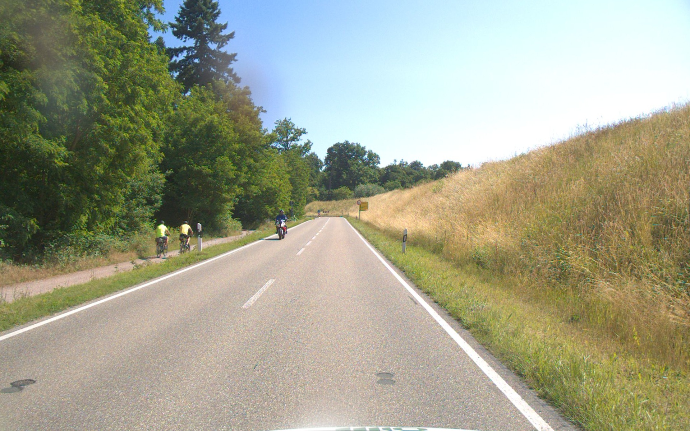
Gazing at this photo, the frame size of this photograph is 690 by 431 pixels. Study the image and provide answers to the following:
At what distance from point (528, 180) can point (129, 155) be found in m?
14.6

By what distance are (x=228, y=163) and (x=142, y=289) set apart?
3433cm

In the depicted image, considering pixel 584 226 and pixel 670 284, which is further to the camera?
pixel 584 226

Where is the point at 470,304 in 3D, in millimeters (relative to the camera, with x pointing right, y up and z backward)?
(1829, -1339, -8844)

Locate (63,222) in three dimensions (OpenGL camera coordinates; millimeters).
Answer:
(-10815, -393, -21855)

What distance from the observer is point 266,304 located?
31.4 ft

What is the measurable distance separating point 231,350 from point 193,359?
48 cm

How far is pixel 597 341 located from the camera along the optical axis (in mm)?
6648

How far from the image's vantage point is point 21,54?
15.9 m

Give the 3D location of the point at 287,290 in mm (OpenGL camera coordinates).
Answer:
(-1242, -1457, -11353)

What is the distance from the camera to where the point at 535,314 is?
8433 mm

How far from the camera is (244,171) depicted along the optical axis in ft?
154

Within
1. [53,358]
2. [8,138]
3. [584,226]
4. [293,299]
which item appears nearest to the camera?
[53,358]

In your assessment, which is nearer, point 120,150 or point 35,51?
point 35,51

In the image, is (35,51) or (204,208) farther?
(204,208)

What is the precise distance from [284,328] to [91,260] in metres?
18.1

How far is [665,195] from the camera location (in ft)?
35.8

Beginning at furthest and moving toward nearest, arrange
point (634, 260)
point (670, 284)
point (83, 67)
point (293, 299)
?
point (83, 67)
point (293, 299)
point (634, 260)
point (670, 284)

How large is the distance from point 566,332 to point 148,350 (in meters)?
4.95

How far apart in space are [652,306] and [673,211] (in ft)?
14.9

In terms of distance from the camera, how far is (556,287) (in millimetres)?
9912

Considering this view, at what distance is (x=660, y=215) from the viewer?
10.2 meters

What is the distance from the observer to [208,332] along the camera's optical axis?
7290 millimetres
